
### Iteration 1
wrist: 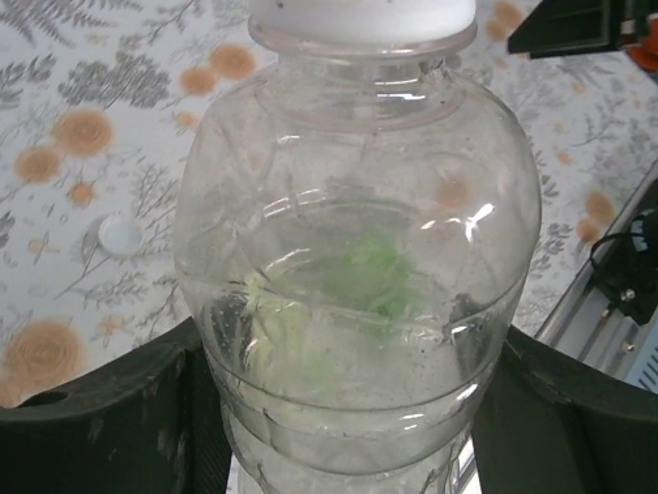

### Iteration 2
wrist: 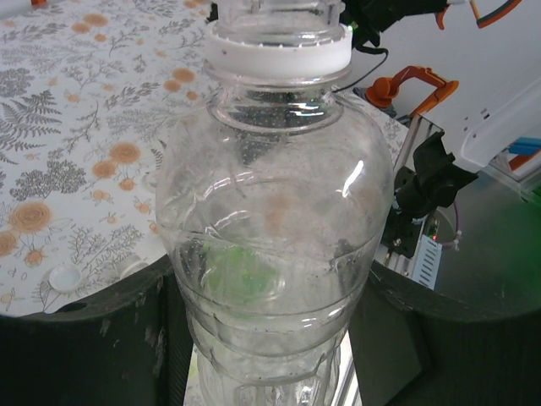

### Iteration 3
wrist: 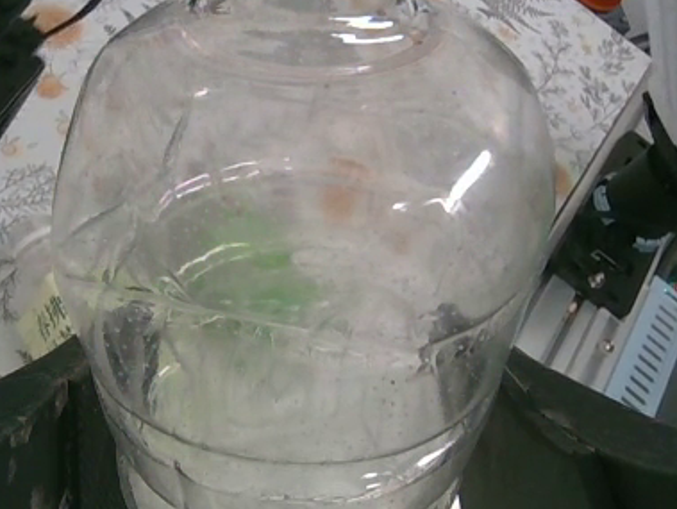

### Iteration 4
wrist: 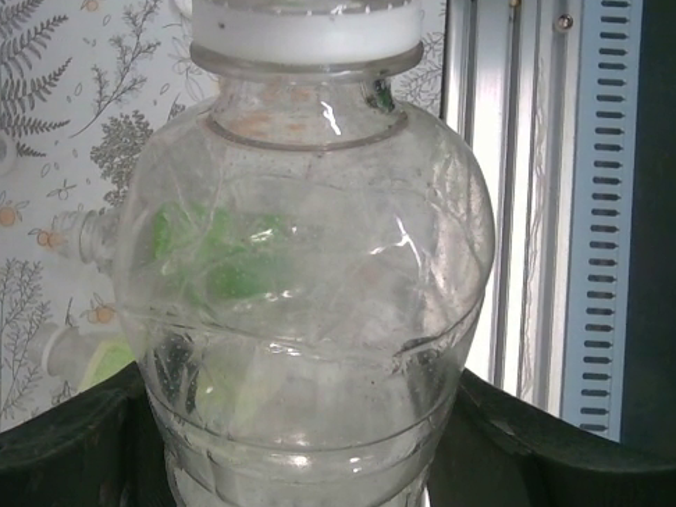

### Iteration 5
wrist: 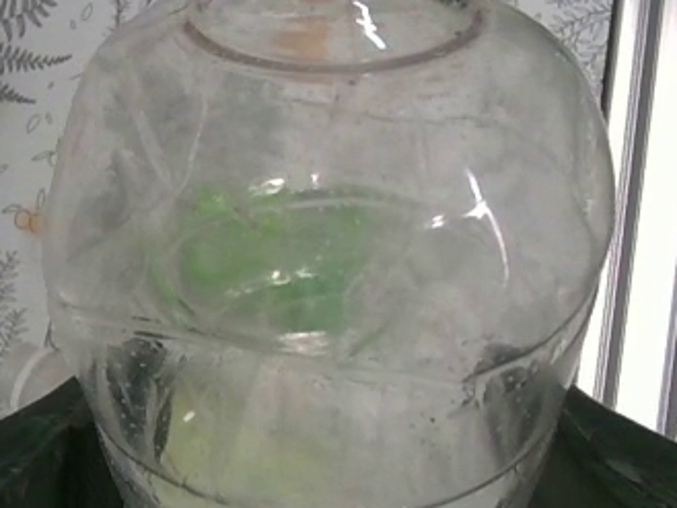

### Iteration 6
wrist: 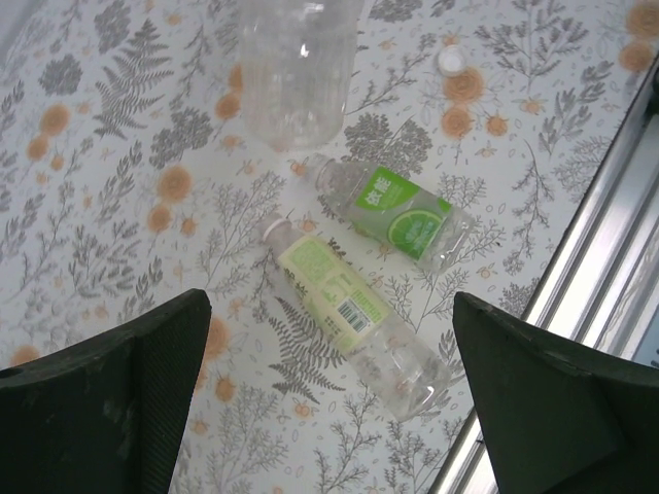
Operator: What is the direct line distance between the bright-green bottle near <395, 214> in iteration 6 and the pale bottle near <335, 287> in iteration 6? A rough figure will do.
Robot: 0.08 meters
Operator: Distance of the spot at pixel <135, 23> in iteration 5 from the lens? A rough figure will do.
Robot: 0.38 meters
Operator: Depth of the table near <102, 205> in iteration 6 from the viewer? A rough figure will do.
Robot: 0.46 meters
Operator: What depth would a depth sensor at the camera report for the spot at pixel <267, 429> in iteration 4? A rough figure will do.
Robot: 0.08 meters
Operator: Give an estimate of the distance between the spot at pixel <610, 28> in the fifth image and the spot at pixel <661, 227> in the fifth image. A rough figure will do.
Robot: 0.10 meters
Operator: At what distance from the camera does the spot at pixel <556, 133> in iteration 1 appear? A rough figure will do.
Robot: 0.57 meters
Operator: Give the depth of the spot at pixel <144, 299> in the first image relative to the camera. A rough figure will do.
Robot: 0.37 meters
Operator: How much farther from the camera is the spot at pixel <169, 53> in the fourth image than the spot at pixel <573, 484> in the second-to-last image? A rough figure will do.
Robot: 0.27 meters
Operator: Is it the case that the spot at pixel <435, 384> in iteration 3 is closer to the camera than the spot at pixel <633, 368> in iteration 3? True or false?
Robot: True
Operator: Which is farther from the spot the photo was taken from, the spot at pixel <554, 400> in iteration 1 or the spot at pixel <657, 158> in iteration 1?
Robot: The spot at pixel <657, 158> in iteration 1
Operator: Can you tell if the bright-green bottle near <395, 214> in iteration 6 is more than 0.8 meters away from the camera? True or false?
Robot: False
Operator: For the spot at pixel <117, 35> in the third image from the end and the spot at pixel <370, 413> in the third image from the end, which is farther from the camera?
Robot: The spot at pixel <117, 35> in the third image from the end
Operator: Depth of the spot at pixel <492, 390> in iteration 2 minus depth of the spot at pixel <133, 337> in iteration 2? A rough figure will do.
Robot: -0.03 meters
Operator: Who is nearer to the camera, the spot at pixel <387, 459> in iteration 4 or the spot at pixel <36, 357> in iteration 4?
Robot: The spot at pixel <387, 459> in iteration 4
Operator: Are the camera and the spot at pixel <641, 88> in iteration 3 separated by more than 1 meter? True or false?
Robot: False
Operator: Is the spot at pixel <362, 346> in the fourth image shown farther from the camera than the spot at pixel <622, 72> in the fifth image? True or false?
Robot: False
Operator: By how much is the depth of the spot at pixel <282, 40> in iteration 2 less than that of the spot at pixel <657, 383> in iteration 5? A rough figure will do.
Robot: 0.30 meters
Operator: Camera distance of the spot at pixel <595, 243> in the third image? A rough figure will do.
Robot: 0.56 meters
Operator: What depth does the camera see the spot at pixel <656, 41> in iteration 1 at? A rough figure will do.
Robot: 0.70 meters
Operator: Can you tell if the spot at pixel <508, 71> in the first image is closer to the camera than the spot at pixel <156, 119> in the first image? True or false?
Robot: False
